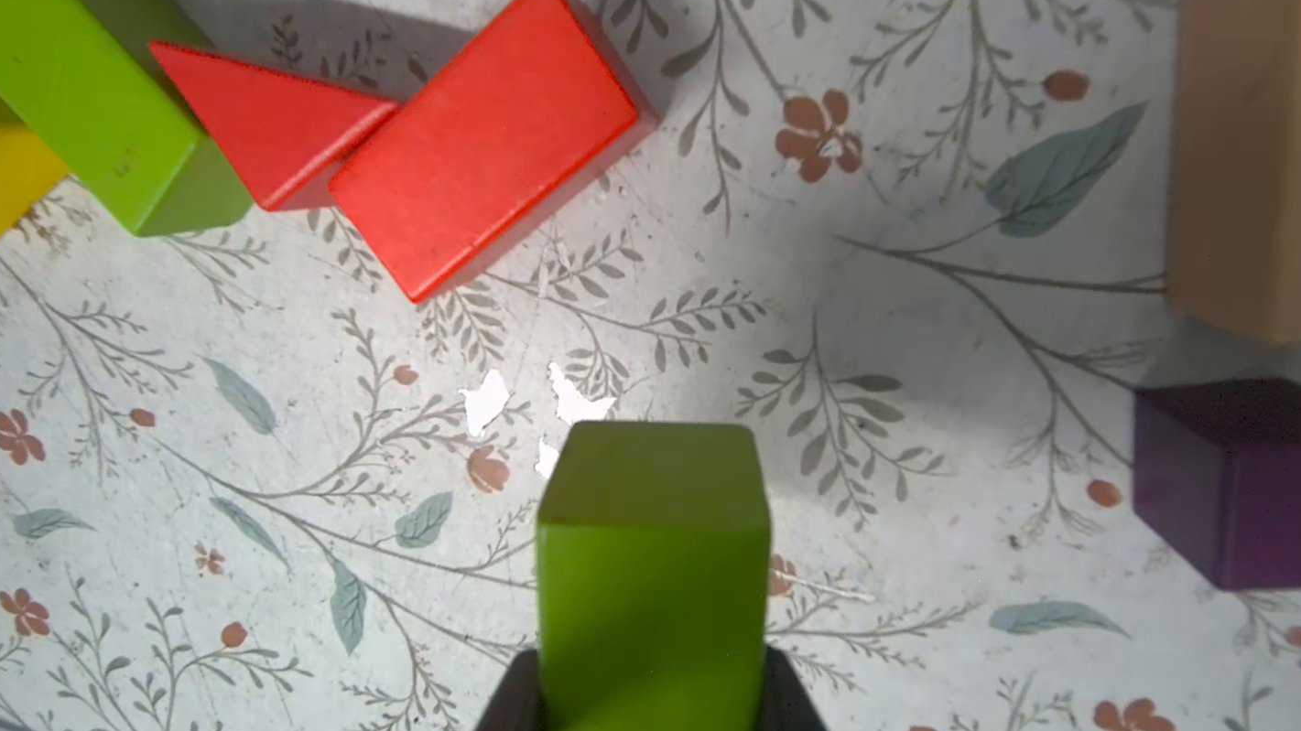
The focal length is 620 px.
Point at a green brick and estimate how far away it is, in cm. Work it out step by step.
Pixel: (650, 541)
Endpoints: (539, 659), (764, 659)
Apparent size = 764 - 539 = 225 px
True size ~ 2.8 cm
Depth = focal length * true size / apparent size = 620 * 2.8 / 225 = 7.7 cm
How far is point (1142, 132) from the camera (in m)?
0.127
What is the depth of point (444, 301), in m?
0.159
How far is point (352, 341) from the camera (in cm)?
16.6
